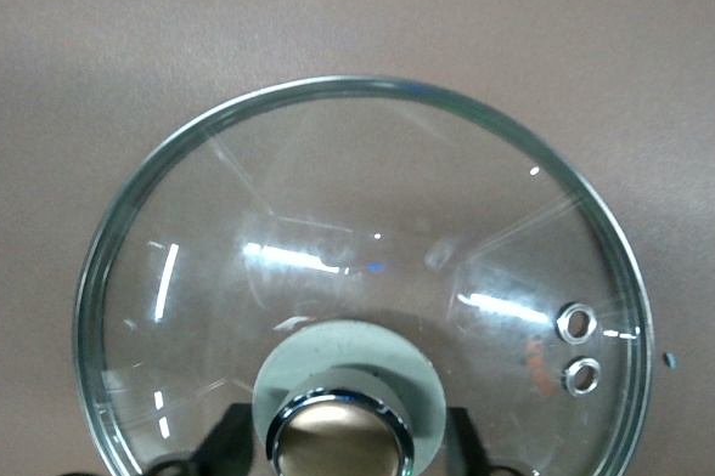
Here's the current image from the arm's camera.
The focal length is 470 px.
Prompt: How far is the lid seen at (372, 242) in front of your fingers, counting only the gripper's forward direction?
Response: Looks like 3.4 cm.

